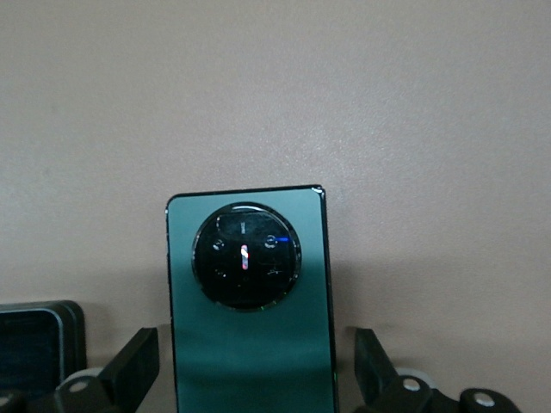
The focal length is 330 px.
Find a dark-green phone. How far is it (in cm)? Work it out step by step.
Location: (250, 345)
Endpoints: (171, 307), (331, 298)
Size in the image = √((331 - 171)² + (307 - 298)²) = 160 px
True size ≈ 6.8 cm
Distance = focal length · true size / size in the image = 330 · 6.8 / 160 = 14.0 cm
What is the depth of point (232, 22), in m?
0.161
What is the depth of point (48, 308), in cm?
14.5
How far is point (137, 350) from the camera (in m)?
0.129
